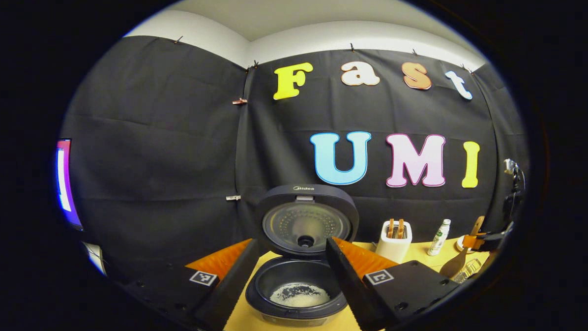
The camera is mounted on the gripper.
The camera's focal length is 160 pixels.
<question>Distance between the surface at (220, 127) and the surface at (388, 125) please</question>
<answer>They're about 99.0 centimetres apart.</answer>
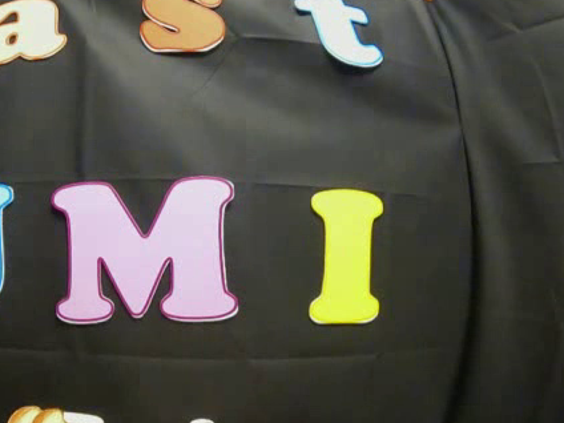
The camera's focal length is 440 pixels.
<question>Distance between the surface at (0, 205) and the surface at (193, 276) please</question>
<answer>They're about 43.4 centimetres apart.</answer>
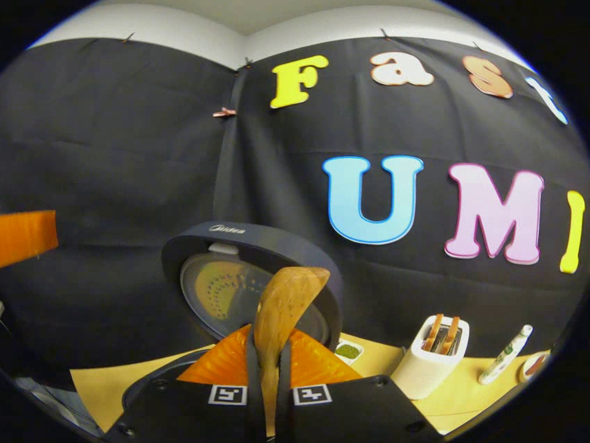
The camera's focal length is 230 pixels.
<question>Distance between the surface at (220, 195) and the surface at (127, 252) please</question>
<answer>They're about 48.7 centimetres apart.</answer>
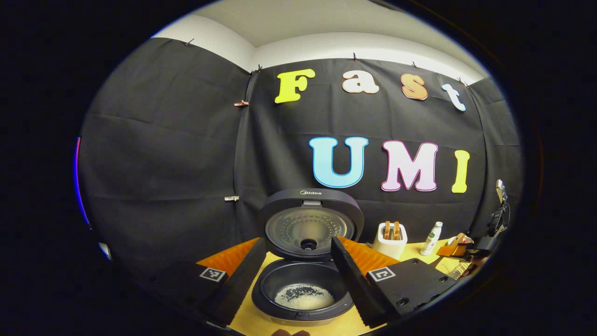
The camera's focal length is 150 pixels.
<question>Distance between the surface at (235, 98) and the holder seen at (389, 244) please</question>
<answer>They're about 131.7 centimetres apart.</answer>
